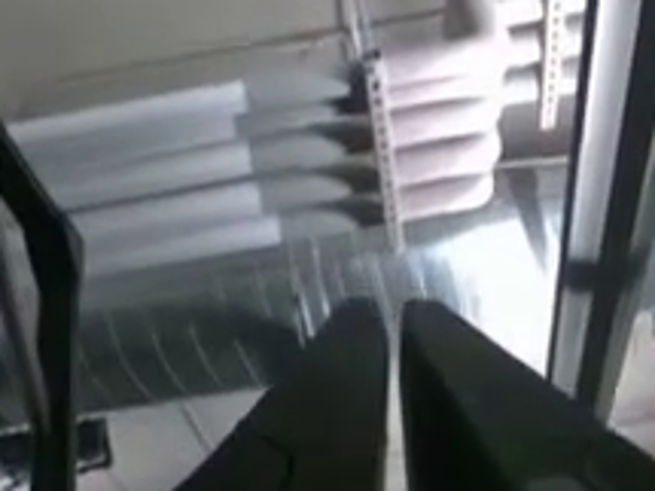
The distance between the lens and the point at (x=193, y=1) is 103.7 centimetres.
Of the point at (x=351, y=489) and the point at (x=59, y=71), the camera is farther from the point at (x=59, y=71).
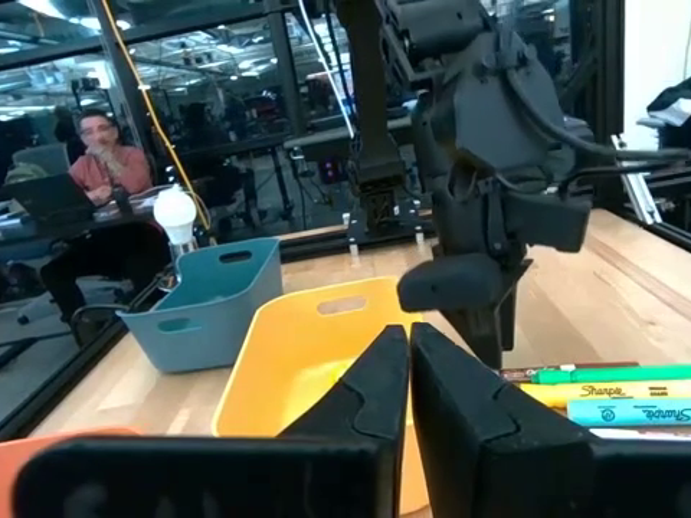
The distance between the lens and the point at (x=167, y=51) is 337.9 centimetres.
Of the point at (x=203, y=338) and the point at (x=613, y=246), the camera is farther from the point at (x=613, y=246).
